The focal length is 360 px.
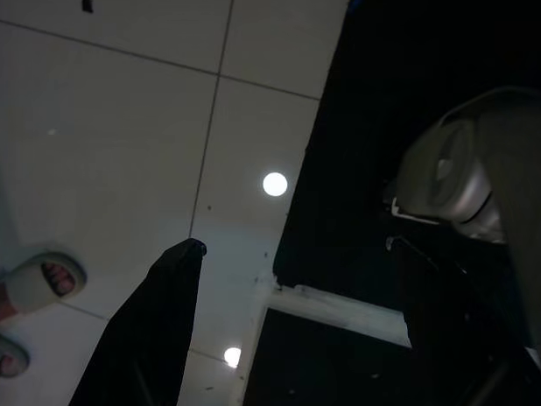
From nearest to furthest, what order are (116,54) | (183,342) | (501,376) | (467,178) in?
(501,376)
(183,342)
(467,178)
(116,54)

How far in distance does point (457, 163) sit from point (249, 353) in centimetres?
57.6

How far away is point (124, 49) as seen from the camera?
2.054 feet

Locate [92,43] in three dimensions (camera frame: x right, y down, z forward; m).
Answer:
(-0.319, -0.286, 0.638)

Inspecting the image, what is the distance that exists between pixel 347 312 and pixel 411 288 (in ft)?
1.893

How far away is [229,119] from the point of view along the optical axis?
62.1 centimetres

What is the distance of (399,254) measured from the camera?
0.101m

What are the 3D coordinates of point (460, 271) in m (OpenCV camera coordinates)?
(0.043, 0.016, 0.080)

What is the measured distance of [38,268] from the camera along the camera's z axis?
0.700m

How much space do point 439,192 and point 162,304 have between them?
24.6 cm

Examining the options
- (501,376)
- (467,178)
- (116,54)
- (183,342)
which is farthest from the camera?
(116,54)

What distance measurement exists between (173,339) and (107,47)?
0.691 m

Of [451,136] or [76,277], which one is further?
[76,277]

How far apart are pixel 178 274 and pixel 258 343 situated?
652 millimetres

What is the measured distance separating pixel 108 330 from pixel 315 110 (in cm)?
56.0

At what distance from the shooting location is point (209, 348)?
2.329 feet

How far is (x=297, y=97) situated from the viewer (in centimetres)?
59.2

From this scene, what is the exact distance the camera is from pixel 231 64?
23.61 inches

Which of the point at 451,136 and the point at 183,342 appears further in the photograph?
the point at 451,136

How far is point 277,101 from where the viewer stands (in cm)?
59.9

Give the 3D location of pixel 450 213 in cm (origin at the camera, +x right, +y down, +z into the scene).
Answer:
(12.9, 0.7, 25.4)

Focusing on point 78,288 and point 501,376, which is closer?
point 501,376

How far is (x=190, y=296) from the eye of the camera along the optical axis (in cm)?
9.5
